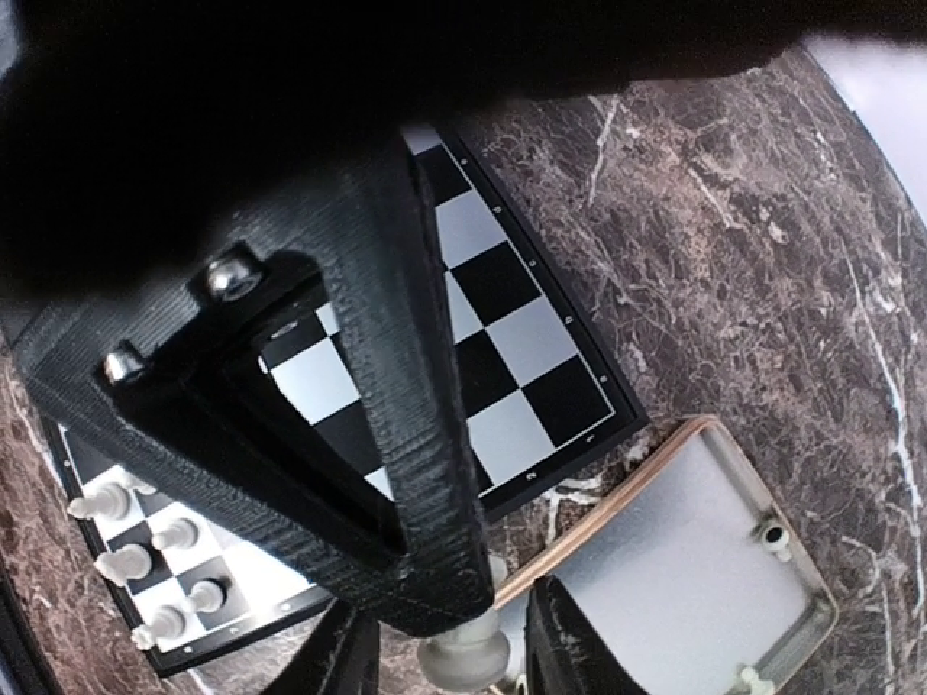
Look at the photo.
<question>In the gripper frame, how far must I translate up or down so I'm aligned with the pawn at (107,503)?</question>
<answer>down: 64 mm</answer>
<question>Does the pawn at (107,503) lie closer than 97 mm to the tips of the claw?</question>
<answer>no</answer>
